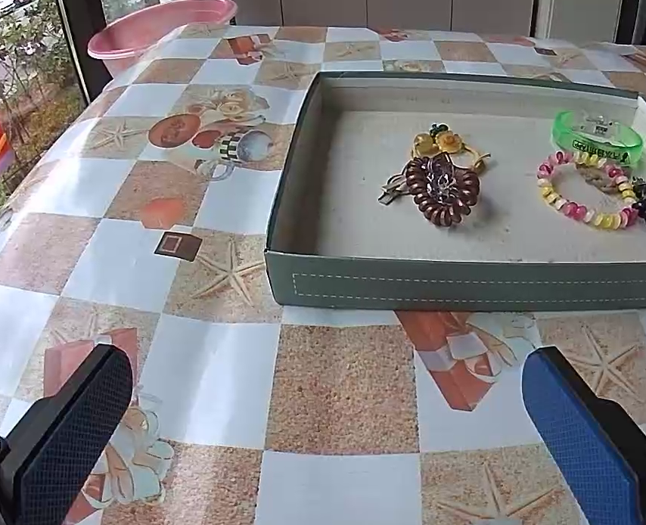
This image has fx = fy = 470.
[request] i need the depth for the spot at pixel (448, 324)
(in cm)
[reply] 22.1
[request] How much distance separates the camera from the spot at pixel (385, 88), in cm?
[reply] 35.7
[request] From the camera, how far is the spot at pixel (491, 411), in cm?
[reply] 18.7
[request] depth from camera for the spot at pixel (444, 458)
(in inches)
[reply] 6.9
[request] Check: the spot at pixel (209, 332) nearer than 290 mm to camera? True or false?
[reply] True.
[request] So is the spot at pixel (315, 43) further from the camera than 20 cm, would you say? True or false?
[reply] True.
